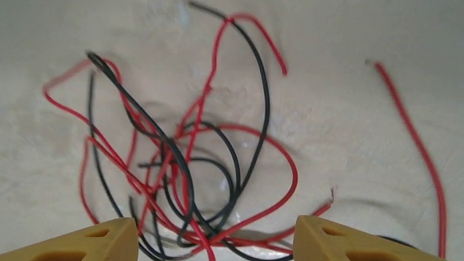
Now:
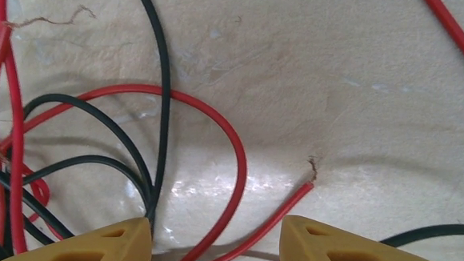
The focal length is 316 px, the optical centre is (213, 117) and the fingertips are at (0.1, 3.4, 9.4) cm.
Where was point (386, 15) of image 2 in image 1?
[384, 126]
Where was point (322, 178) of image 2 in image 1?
[335, 205]
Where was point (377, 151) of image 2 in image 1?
[370, 197]
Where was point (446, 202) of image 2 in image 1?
[405, 237]
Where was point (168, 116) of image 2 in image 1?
[260, 149]
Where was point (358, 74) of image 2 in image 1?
[366, 152]
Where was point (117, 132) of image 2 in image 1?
[230, 149]
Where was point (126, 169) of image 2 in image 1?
[226, 172]
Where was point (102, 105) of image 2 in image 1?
[224, 133]
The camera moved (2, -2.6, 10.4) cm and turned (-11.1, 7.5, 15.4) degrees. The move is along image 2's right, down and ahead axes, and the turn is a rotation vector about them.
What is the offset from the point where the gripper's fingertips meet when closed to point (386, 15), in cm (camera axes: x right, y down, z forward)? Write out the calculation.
Match in image 1: (384, 126)
Lens distortion: small
Corrected for the turn = (384, 126) rotated by (11.1, -7.5, -15.4) degrees = (326, 27)
Shift in x = 326 - 386 = -60 px
Pixels from centre = 326 - 213 = 113 px
Depth = (focal length * move right - pixels from centre * move ahead) / shift = (316 * 2 - 113 * 10.4) / (-60) = (632 - 1175.2) / (-60) = -543.2 / (-60) = 9.1 cm
Right of the camera = (x - centre x) * depth / focal length = (386 - 213) * 9.1 / 316 = 5.0 cm
Down from the camera = (y - centre y) * depth / focal length = (15 - 117) * 9.1 / 316 = -2.9 cm
Offset = (right, down, depth) - fingertips = (5.0, -2.9, 9.1) - (0.1, 3.4, 9.4) = (4.9, -6.3, -0.3) cm
Between the fingers? no
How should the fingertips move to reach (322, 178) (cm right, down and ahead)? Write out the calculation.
Match in image 1: (335, 205)
Lens distortion: small
Corrected for the turn = (335, 205) rotated by (11.1, -7.5, -15.4) degrees = (297, 112)
Shift in y = 112 - 178 = -66 px
Pixels from centre = 112 - 117 = -5 px
Depth = (focal length * move down - pixels from centre * move ahead) / shift = (316 * (-2.6) - (-5) * 10.4) / (-66) = (-821.6 - (-52)) / (-66) = -769.6 / (-66) = 11.7 cm
Right of the camera = (x - centre x) * depth / focal length = (322 - 213) * 11.7 / 316 = 4.0 cm
Down from the camera = (y - centre y) * depth / focal length = (178 - 117) * 11.7 / 316 = 2.3 cm
Offset = (right, down, depth) - fingertips = (4.0, 2.3, 11.7) - (0.1, 3.4, 9.4) = (3.9, -1.1, 2.3) cm
Between the fingers? no
